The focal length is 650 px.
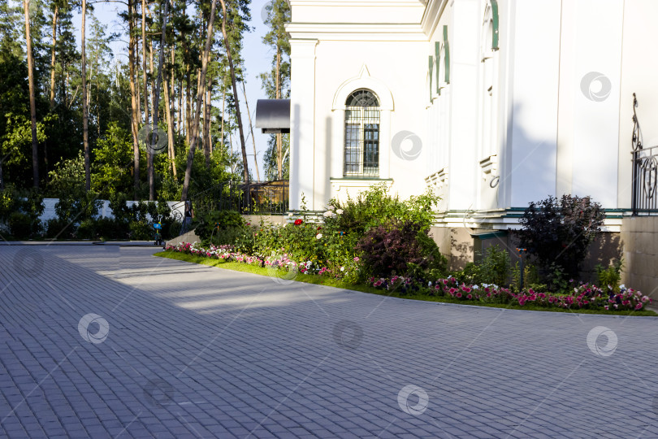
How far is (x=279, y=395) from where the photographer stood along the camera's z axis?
17.6 feet

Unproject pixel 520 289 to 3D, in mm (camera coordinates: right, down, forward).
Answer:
(3253, 1195, 10992)

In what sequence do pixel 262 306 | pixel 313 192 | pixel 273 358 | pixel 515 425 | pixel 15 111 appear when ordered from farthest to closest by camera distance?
pixel 15 111 > pixel 313 192 > pixel 262 306 > pixel 273 358 > pixel 515 425

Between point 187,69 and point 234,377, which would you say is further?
point 187,69

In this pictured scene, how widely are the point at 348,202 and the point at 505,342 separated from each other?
26.5 feet

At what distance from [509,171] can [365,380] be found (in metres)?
6.85

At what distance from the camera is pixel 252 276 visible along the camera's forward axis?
15188 mm

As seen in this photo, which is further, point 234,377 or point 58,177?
point 58,177

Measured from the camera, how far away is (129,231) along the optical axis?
3325cm

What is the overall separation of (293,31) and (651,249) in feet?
41.9

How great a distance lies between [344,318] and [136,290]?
16.3ft

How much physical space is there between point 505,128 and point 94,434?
945 centimetres

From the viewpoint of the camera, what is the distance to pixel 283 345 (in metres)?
7.43

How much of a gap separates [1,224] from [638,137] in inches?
1159

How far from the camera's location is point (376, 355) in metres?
6.92

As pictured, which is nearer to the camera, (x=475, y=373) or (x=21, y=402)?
(x=21, y=402)

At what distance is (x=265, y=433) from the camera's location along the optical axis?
14.5 ft

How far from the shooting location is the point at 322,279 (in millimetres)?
13922

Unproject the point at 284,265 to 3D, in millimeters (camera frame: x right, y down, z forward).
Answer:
(-1056, 1094, 15414)

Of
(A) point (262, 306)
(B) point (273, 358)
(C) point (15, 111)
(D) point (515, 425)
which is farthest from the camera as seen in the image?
(C) point (15, 111)

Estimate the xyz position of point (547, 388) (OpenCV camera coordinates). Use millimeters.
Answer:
(1915, 1480, 5676)

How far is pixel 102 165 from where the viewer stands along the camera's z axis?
45.1m

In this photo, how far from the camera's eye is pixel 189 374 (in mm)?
6039
